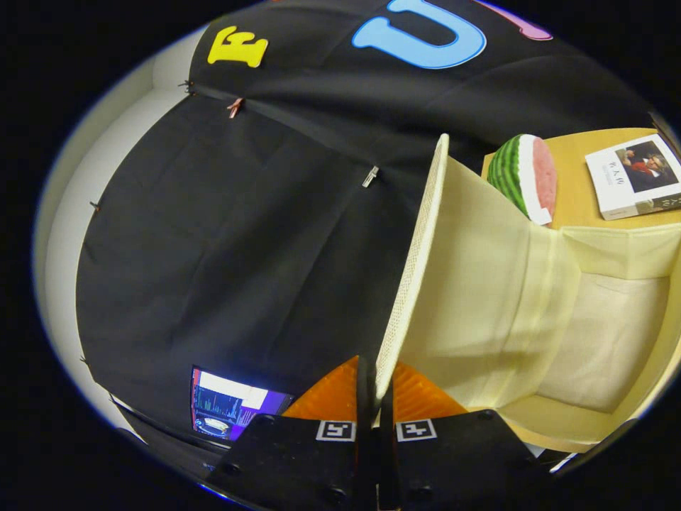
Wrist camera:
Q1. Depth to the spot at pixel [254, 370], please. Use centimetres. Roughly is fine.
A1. 85

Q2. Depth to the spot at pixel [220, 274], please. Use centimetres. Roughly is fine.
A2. 85

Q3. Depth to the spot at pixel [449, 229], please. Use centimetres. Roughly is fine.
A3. 17

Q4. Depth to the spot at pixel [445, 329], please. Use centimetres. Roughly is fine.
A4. 16

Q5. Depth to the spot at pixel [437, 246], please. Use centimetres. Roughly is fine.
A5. 16

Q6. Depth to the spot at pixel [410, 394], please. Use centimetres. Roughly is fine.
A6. 9

